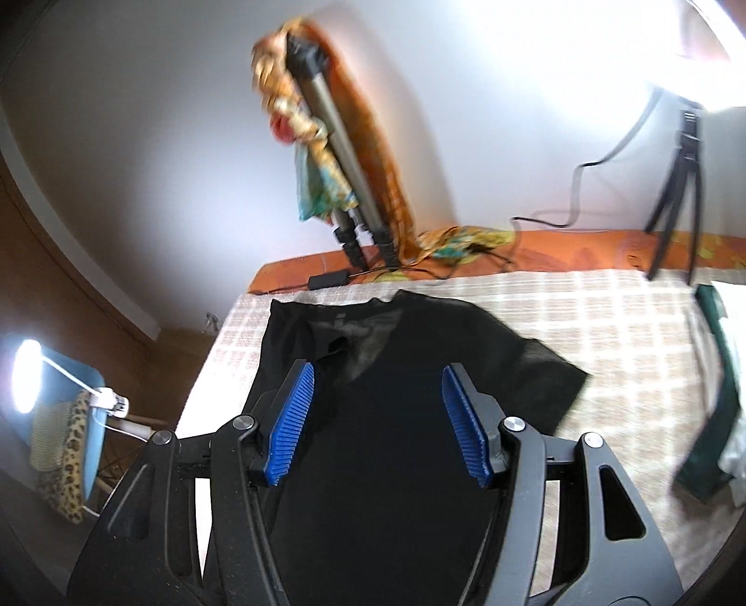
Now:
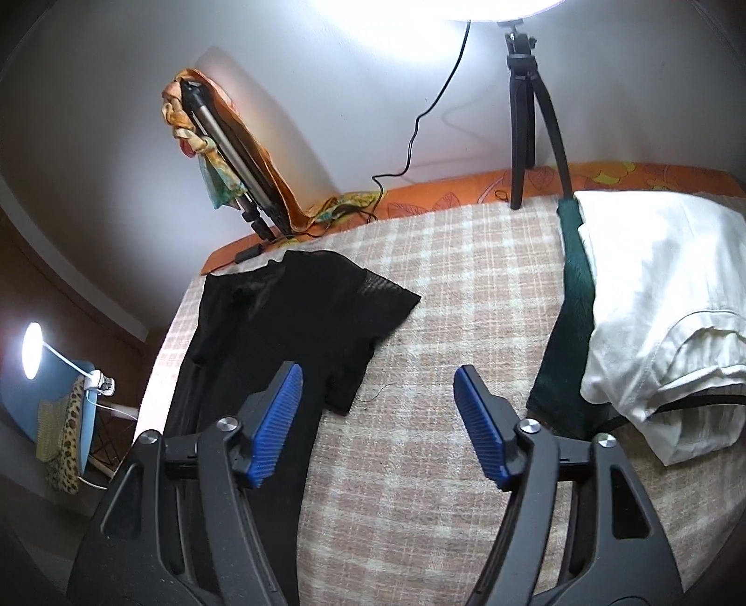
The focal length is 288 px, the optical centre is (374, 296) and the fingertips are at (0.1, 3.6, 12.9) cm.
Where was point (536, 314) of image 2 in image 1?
[680, 395]
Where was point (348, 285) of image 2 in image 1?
[503, 353]
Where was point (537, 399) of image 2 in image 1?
[685, 472]
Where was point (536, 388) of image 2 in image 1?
[687, 464]
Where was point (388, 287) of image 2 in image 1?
[555, 361]
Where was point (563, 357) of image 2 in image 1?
[713, 438]
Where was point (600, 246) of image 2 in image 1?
[741, 345]
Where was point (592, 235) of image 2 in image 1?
[735, 332]
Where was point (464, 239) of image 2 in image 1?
[615, 310]
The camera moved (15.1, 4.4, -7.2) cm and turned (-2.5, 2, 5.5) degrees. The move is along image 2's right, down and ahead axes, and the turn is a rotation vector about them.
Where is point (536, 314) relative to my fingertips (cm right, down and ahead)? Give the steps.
Same point in image 1: (680, 395)
Lens distortion: too large to triangulate
Estimated depth: about 22.3 cm
Right of the camera: about 14.3 cm
Down from the camera: about 1.6 cm
From the fingertips = (right, down, depth) - fingertips = (14.3, 1.6, 22.3) - (0.1, 3.6, 12.9) = (14.2, -2.0, 9.4) cm
If I closed now, would that point be between the fingertips? no
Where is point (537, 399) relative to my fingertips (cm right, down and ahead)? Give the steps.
Same point in image 1: (685, 472)
Lens distortion: too large to triangulate
Estimated depth: about 16.6 cm
Right of the camera: about 11.3 cm
Down from the camera: about 7.1 cm
From the fingertips = (right, down, depth) - fingertips = (11.3, 7.1, 16.6) - (0.1, 3.6, 12.9) = (11.2, 3.5, 3.7) cm
If I closed now, would that point be between the fingertips? no
